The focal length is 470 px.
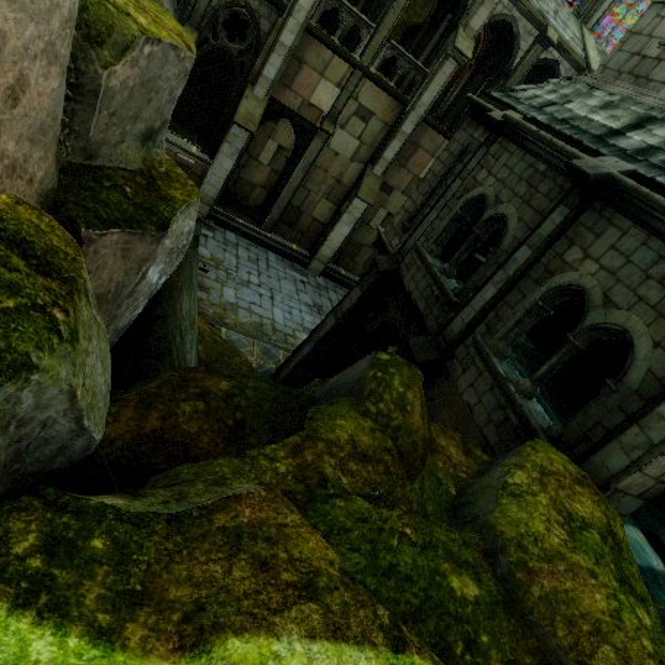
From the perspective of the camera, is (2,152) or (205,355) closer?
(2,152)

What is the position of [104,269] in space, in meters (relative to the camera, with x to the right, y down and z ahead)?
(-2.10, -0.58, 4.38)

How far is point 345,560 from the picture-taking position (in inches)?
128

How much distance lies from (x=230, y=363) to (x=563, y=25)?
2040 cm

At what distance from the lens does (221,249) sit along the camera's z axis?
64.8 ft

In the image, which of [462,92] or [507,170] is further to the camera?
[462,92]

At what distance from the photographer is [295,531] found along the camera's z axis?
2.59 metres

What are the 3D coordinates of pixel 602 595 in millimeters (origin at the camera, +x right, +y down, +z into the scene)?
(2358, 2289, 4017)

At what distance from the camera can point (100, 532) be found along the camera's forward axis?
6.29 feet

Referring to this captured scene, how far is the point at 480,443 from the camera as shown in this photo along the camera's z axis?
7.92 meters

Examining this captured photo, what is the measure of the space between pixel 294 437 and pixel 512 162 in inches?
331

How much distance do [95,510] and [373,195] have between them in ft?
67.7

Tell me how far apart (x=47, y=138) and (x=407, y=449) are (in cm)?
427

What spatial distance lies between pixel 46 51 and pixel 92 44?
640mm

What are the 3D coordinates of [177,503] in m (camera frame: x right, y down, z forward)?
(-0.79, 0.88, 2.42)

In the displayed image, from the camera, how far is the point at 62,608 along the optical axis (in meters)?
1.68

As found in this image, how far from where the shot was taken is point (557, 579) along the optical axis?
395cm

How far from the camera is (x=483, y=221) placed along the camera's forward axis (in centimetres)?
994

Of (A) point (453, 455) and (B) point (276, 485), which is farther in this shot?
(A) point (453, 455)

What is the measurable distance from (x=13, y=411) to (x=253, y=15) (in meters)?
19.7

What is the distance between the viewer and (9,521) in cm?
173

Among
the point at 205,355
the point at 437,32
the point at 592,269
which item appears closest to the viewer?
the point at 592,269

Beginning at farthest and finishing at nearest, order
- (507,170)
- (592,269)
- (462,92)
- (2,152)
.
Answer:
(462,92), (507,170), (592,269), (2,152)
